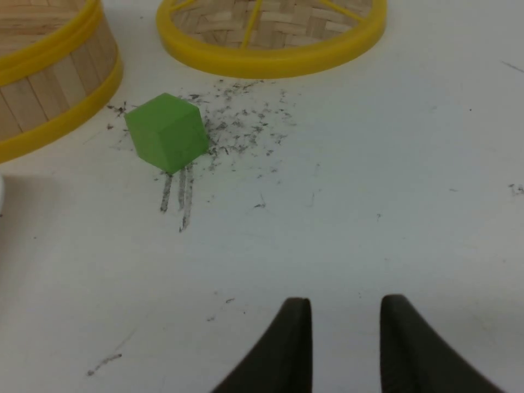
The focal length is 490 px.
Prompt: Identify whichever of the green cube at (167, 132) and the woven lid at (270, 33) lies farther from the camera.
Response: the woven lid

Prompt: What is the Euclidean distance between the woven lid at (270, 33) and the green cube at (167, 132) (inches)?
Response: 6.4 inches

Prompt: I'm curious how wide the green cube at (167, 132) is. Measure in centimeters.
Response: 5.1 centimeters

